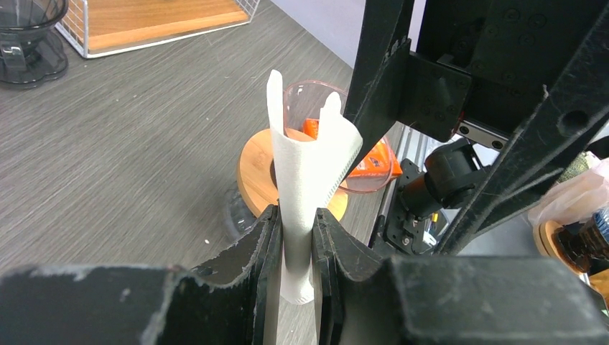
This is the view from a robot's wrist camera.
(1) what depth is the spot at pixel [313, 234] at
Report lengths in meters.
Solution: roughly 0.115 m
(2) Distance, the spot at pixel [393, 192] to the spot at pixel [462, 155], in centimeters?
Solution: roughly 13.8 cm
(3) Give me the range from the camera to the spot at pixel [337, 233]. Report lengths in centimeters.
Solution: roughly 10.3 cm
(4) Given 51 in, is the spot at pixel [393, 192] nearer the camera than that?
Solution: yep
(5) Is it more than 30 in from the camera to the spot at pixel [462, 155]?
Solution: nope
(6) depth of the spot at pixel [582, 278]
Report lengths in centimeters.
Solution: roughly 69.6 cm
